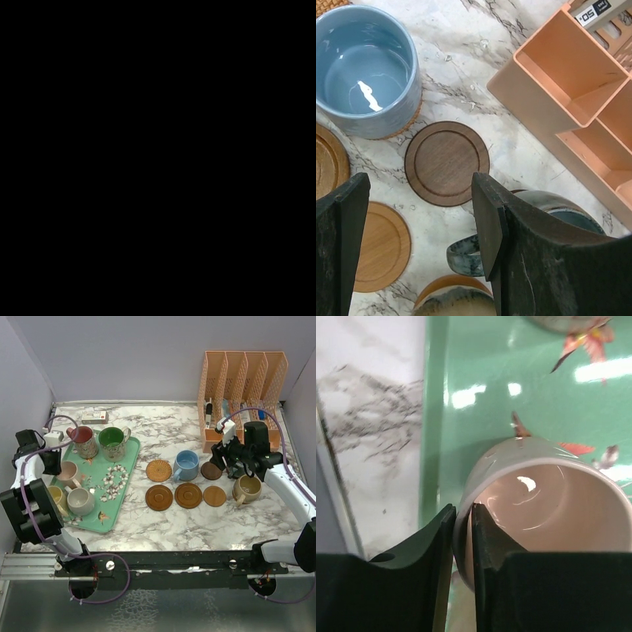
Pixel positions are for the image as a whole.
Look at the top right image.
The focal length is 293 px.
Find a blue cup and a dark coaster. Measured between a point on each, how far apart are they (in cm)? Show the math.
Blue cup: at (358, 71), depth ≈ 30.0 cm
Dark coaster: at (447, 163), depth ≈ 30.6 cm
Difference in the image plane ≈ 13.2 cm
Depth difference = 30.6 - 30.0 = 0.6 cm
Total distance = √(difference in the image plane² + depth difference²) = √(13.2² + 0.6²) = 13.2 cm
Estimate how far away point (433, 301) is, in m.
0.244
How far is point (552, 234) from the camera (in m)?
0.071
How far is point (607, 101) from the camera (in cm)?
23.7
